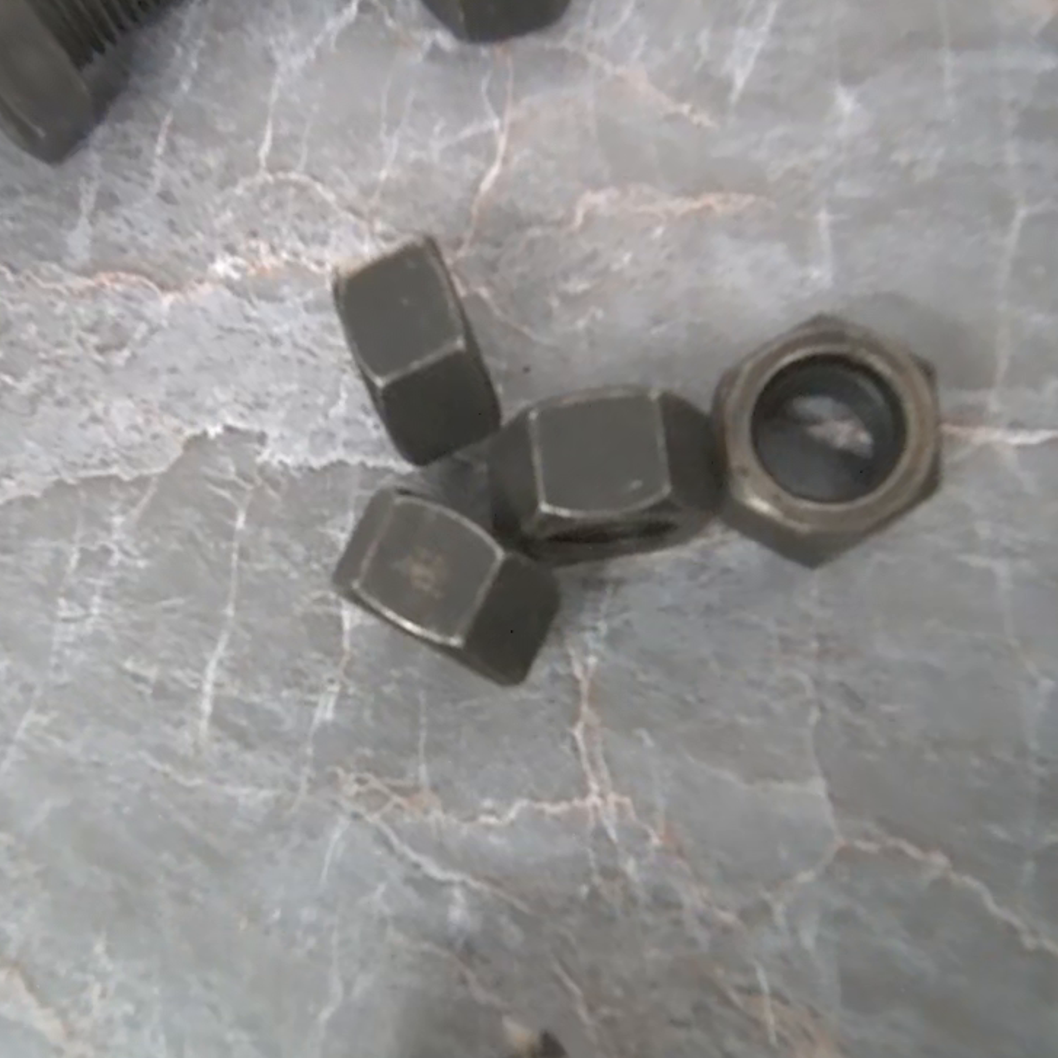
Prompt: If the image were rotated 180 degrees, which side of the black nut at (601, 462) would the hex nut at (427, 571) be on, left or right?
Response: right

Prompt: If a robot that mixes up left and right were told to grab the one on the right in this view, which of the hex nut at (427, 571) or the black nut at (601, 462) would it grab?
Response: the hex nut

